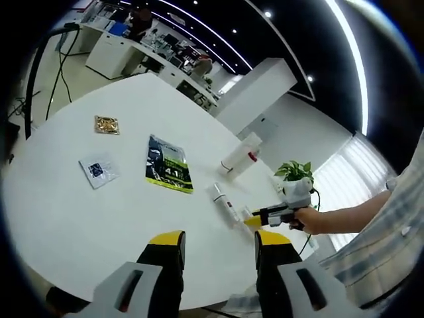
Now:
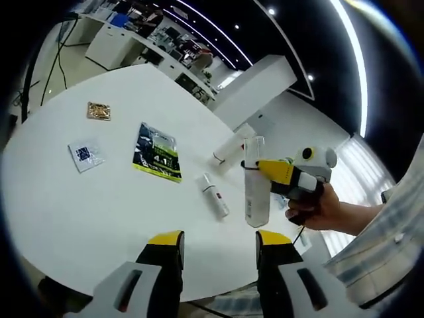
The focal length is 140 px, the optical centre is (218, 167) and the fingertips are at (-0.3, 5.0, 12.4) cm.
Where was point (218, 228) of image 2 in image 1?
[229, 236]
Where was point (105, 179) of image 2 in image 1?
[120, 195]
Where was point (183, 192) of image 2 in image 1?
[195, 203]
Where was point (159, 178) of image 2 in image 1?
[172, 190]
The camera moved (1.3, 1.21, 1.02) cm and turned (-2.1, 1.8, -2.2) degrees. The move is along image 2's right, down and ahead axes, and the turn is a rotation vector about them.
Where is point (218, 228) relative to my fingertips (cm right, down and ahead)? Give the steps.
Same point in image 1: (229, 236)
Lens distortion: small
Corrected for the turn = (229, 236) rotated by (2.1, -1.8, 2.2) degrees = (222, 230)
Parallax in x = 222 − 218 = 4 px, too small to triangulate
Depth ≈ 30.1 cm
Right of the camera ≈ 0.0 cm
Down from the camera ≈ 14.1 cm
From the fingertips = (right, down, depth) − fingertips = (0.0, 14.1, 30.1) − (-0.3, 5.0, 12.4) = (0.3, 9.1, 17.7) cm
If I closed now, would that point be between the fingertips? no
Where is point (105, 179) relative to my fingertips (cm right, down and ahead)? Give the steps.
Same point in image 1: (120, 195)
Lens distortion: too large to triangulate
Depth ≈ 15.9 cm
Right of the camera ≈ -16.9 cm
Down from the camera ≈ 1.8 cm
From the fingertips = (right, down, depth) − fingertips = (-16.9, 1.8, 15.9) − (-0.3, 5.0, 12.4) = (-16.6, -3.2, 3.5) cm
If I closed now, would that point be between the fingertips? no
